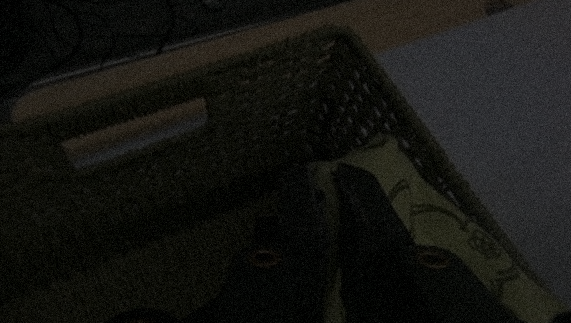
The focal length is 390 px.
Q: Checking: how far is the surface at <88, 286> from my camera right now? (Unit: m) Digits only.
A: 0.252
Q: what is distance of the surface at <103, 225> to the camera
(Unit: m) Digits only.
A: 0.268
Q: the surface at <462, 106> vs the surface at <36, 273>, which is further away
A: surface at <462, 106>
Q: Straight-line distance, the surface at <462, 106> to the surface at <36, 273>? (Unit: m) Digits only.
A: 0.379
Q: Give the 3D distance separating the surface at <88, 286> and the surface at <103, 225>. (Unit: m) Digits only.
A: 0.041
